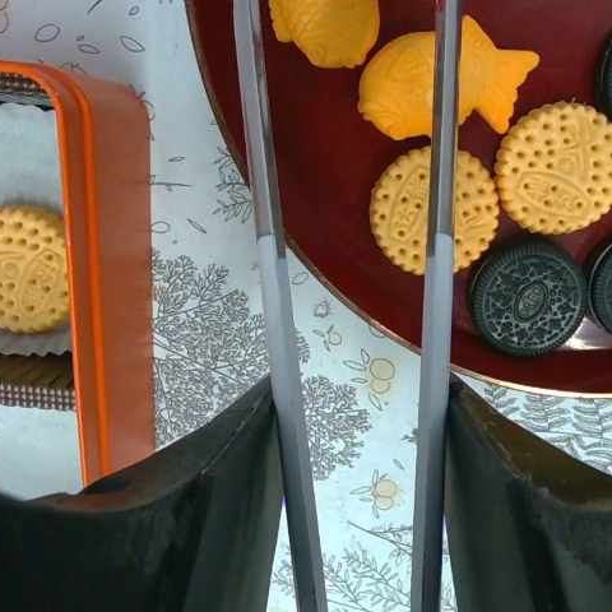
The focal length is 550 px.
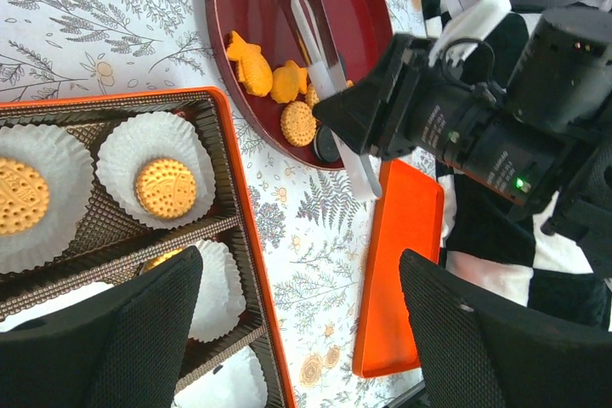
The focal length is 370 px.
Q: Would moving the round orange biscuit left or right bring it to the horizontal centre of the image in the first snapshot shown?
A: left
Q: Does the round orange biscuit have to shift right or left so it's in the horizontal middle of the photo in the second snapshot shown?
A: right
